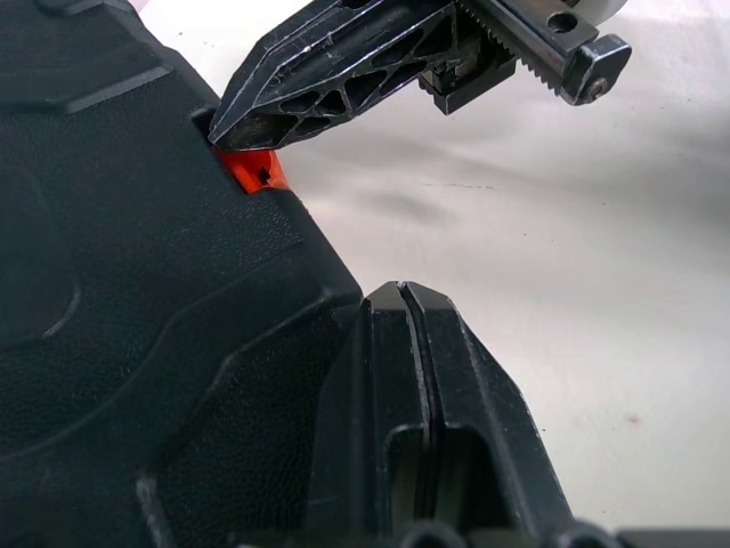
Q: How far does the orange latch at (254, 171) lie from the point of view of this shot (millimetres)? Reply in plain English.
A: The orange latch at (254, 171) lies at roughly 129 mm from the camera.
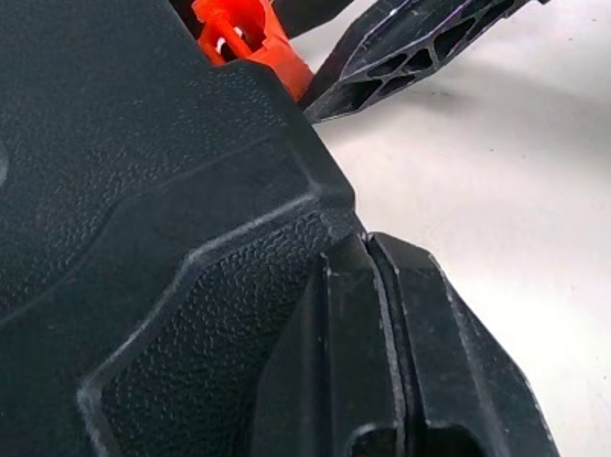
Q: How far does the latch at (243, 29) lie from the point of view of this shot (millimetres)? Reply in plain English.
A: The latch at (243, 29) lies at roughly 143 mm from the camera.
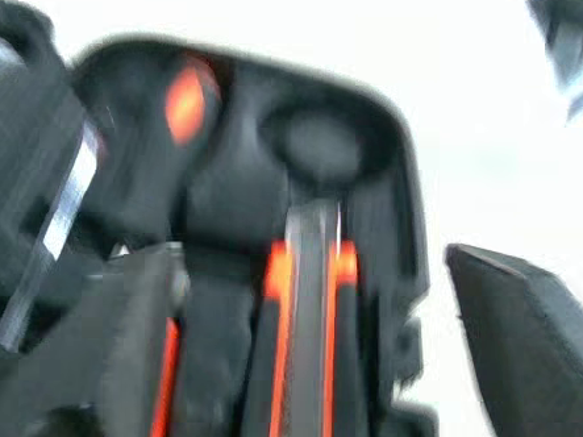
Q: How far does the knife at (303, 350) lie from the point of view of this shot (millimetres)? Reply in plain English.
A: The knife at (303, 350) lies at roughly 143 mm from the camera.
